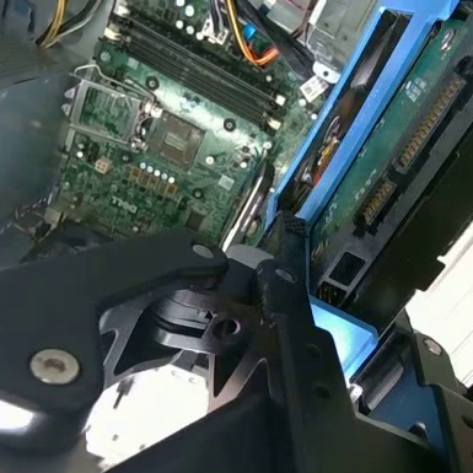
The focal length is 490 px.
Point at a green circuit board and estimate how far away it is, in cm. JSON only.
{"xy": [360, 187], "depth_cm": 12.7}
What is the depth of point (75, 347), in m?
0.071
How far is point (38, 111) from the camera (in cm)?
37.5
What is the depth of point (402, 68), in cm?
12.6
